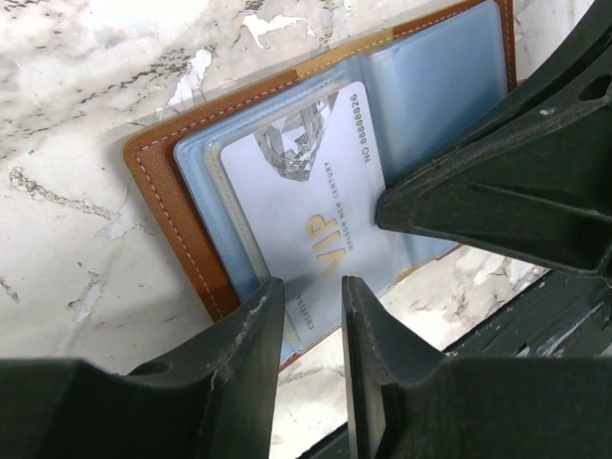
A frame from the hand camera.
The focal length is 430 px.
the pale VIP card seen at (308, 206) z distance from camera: 147 mm.
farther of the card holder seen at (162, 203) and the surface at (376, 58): The surface at (376, 58).
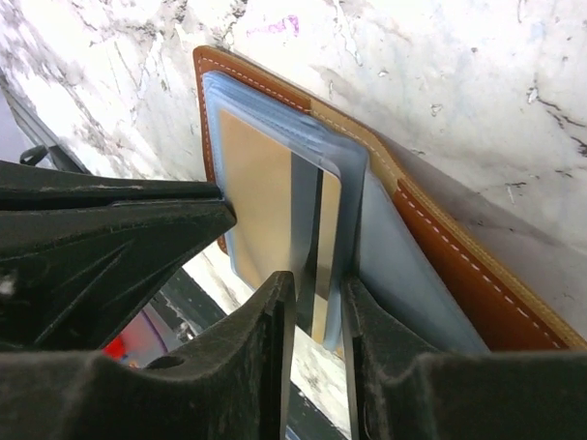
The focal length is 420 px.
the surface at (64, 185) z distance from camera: 148 mm.
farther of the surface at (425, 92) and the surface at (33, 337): The surface at (33, 337).
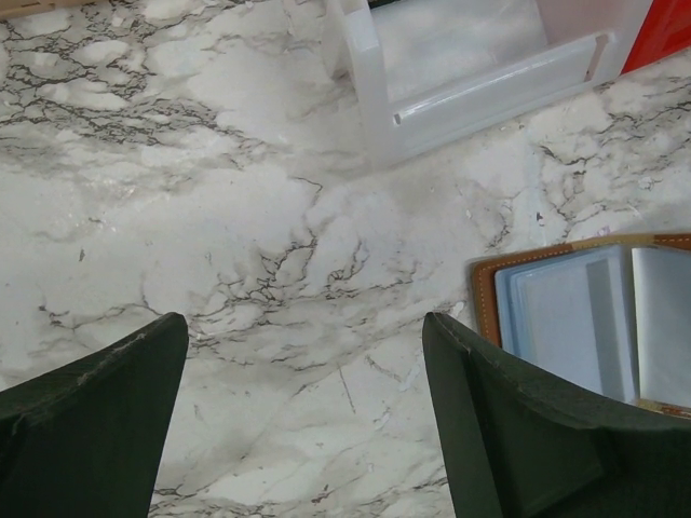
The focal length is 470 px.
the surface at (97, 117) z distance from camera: 224 mm.
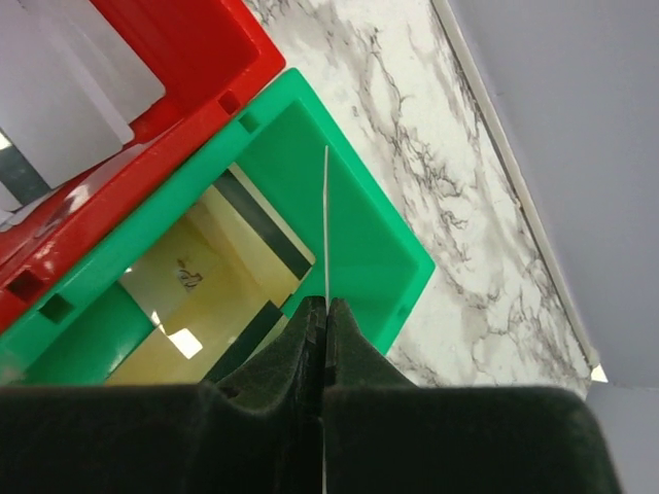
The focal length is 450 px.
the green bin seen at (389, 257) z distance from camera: 226 mm.
